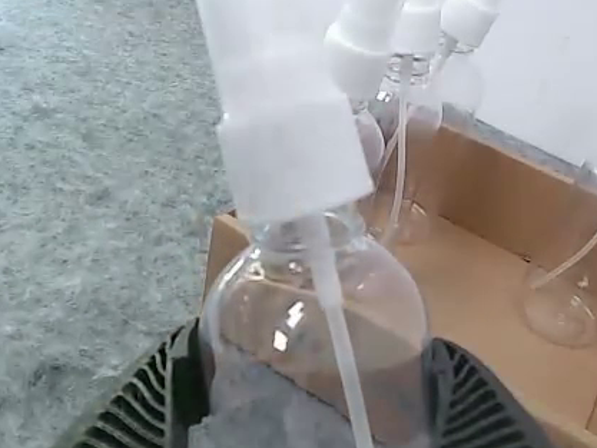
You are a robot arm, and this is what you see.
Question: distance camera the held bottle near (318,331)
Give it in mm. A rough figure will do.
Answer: 117

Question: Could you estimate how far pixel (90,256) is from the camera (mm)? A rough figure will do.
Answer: 316

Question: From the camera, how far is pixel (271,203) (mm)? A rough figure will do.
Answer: 103

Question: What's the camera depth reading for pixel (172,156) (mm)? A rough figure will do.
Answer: 397

